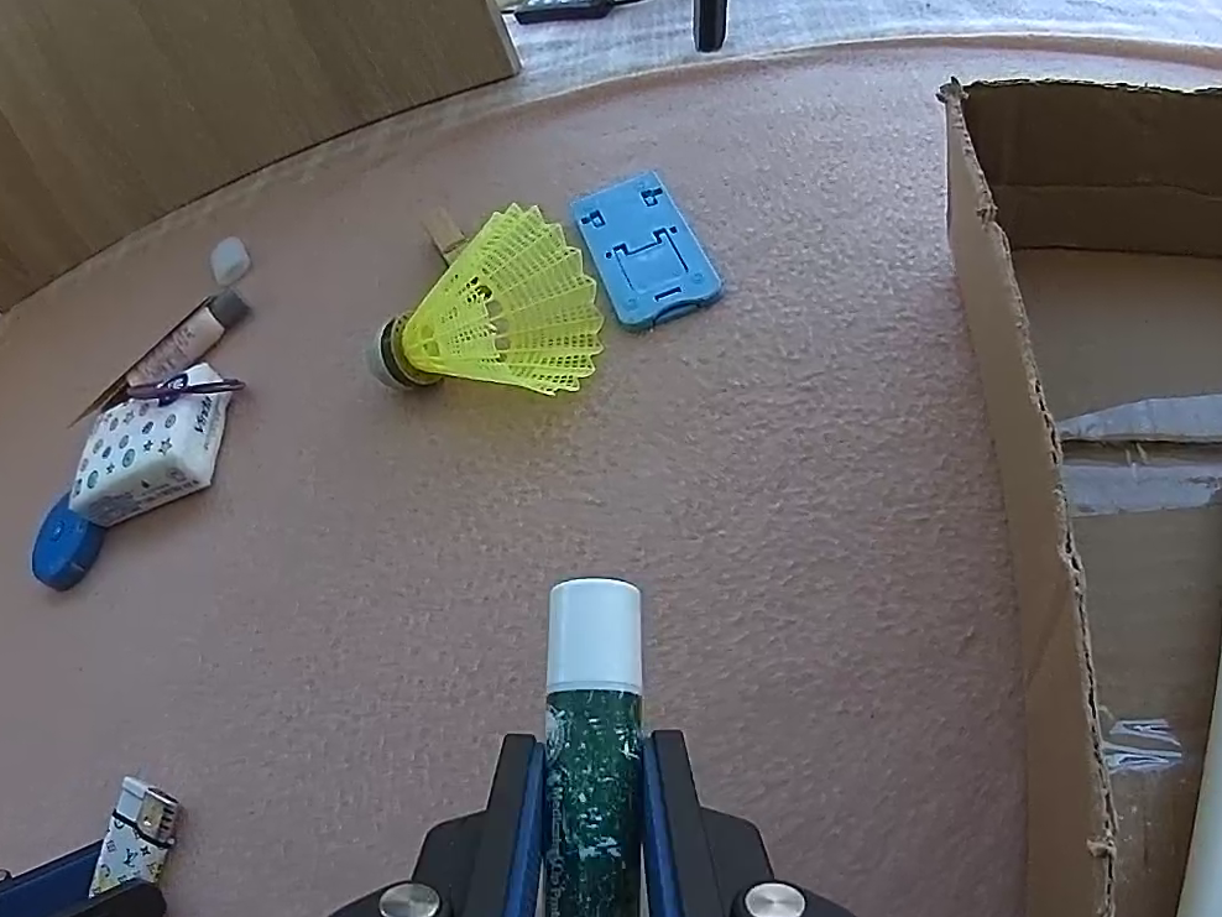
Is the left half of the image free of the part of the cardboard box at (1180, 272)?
Yes.

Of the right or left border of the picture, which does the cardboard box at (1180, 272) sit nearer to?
Right.

